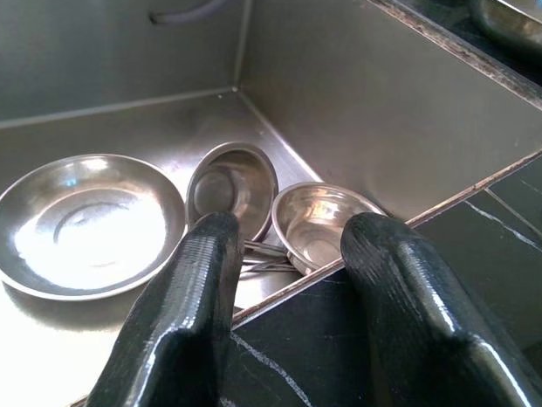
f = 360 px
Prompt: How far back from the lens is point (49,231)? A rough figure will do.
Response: The depth is 36 centimeters.

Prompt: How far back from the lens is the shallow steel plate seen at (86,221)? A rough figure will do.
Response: The depth is 38 centimeters.

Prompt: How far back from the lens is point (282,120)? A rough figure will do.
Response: The depth is 52 centimeters.

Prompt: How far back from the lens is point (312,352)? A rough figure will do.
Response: The depth is 9 centimeters.

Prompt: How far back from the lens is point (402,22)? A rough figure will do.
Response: The depth is 33 centimeters.

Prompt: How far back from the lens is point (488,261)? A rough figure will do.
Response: The depth is 11 centimeters.

